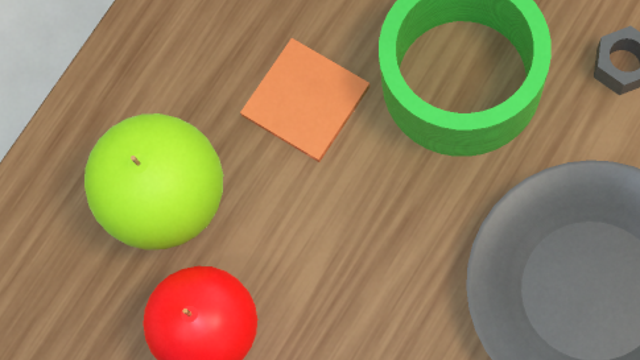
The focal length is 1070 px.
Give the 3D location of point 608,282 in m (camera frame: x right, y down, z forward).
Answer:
(0.161, 0.057, 0.589)

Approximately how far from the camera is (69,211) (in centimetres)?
63.6

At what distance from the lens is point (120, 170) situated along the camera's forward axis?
0.57m

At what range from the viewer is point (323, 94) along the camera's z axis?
0.64 m

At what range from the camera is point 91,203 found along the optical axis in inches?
22.90

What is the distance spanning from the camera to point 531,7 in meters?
0.59

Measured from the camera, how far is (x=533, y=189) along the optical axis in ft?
1.95

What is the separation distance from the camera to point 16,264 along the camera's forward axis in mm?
630

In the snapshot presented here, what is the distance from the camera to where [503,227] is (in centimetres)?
59.2

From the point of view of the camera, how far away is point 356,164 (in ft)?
2.06
